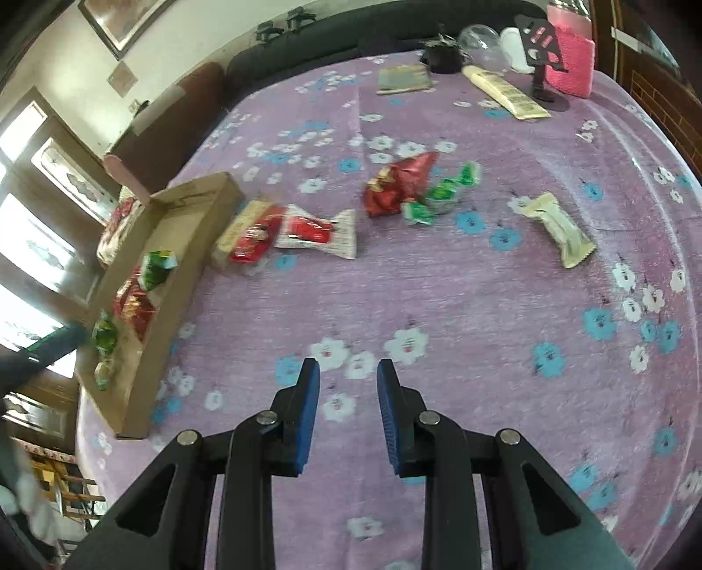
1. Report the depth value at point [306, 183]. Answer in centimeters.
I'd say 25.0 centimeters.
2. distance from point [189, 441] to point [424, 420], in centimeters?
I get 7.2 centimeters.
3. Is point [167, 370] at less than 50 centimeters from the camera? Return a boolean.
true
